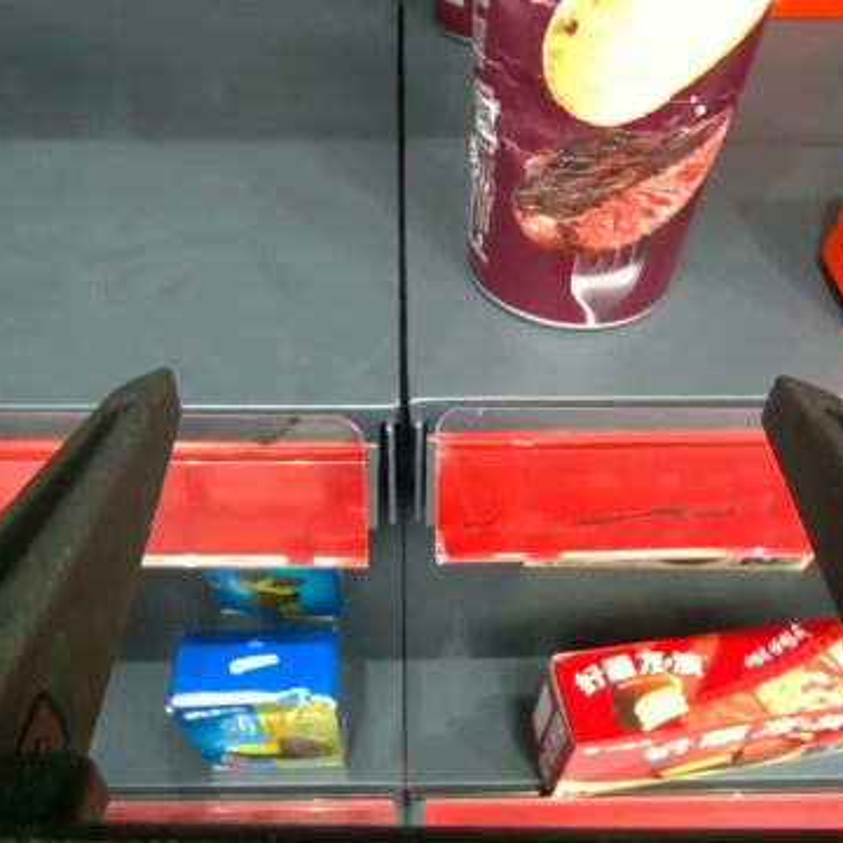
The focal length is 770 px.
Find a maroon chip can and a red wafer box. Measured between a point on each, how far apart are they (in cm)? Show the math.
Maroon chip can: at (610, 73), depth ≈ 17.4 cm
Red wafer box: at (724, 701), depth ≈ 46.1 cm
Offset in the image plane ≈ 28.6 cm
Depth offset = 46.1 − 17.4 = 28.7 cm
Straight-line distance = √(offset in the image plane² + depth offset²) = √(28.6² + 28.7²) = 40.5 cm
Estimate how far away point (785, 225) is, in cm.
26.6
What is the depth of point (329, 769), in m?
0.539
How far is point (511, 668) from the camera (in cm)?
58.3
